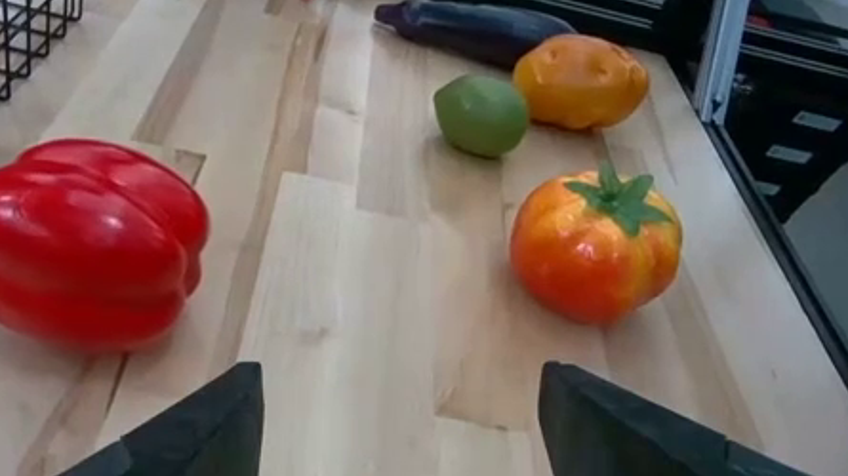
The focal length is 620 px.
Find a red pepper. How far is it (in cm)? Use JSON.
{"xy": [82, 218], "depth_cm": 21.1}
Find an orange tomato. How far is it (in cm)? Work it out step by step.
Position in the image: (595, 246)
Endpoints: (524, 285), (666, 200)
Size in the image = sqrt((666 - 524)^2 + (285 - 200)^2) = 165 px
Real size ≈ 7.9 cm
Distance from the camera = focal length * real size / size in the image = 620 * 7.9 / 165 = 29.7 cm
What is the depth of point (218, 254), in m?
0.304
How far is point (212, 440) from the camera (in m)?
0.077
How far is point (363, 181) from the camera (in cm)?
36.4
